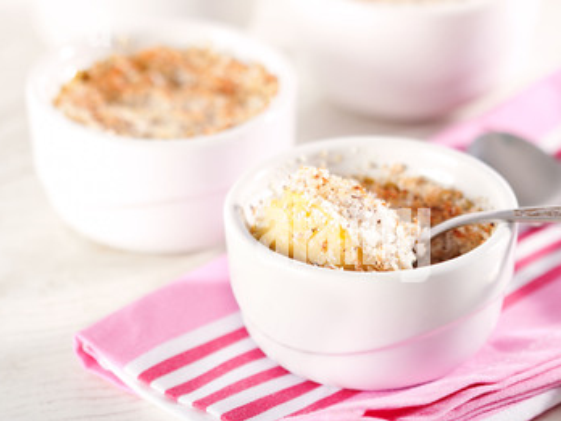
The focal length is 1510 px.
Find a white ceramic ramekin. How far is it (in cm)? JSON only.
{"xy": [371, 302], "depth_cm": 45.3}
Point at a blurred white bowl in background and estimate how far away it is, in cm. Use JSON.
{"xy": [152, 168], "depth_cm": 52.9}
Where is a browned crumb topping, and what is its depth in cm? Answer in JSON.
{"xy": [168, 94], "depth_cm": 57.8}
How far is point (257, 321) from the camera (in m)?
0.48
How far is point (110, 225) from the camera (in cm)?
54.4
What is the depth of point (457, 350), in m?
0.47
